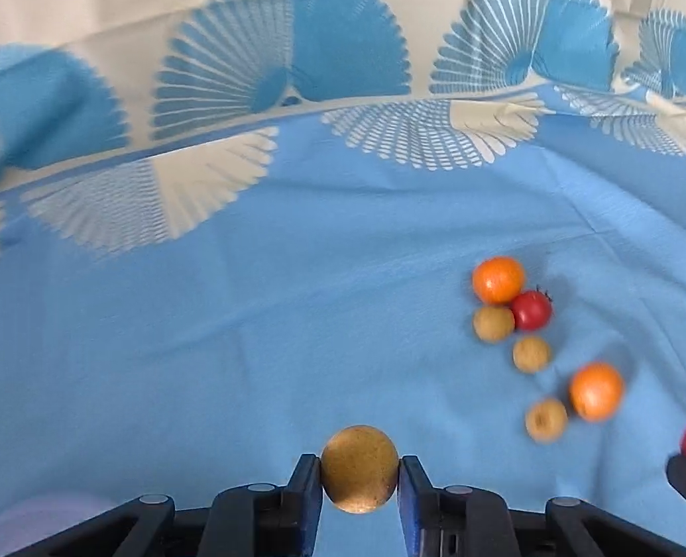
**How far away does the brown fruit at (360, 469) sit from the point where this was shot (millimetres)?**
About 123 mm.

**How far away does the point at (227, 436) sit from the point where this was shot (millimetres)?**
About 291 mm.

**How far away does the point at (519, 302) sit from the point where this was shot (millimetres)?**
About 333 mm.

